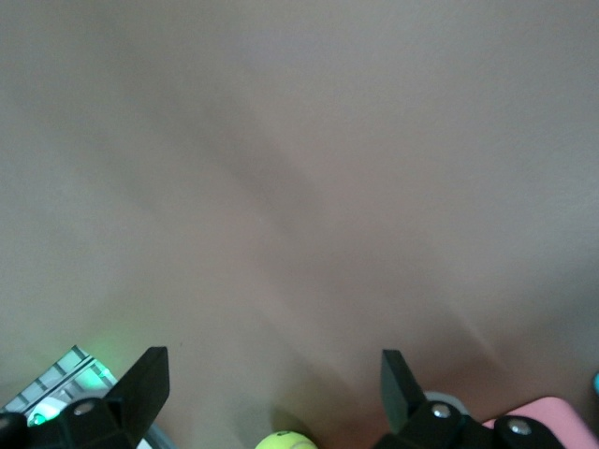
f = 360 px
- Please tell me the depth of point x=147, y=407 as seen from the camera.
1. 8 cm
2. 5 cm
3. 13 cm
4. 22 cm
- 3
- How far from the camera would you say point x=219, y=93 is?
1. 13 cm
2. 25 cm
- 2
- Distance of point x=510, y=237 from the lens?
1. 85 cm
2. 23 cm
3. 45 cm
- 2
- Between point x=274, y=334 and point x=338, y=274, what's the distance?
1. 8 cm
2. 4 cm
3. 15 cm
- 1
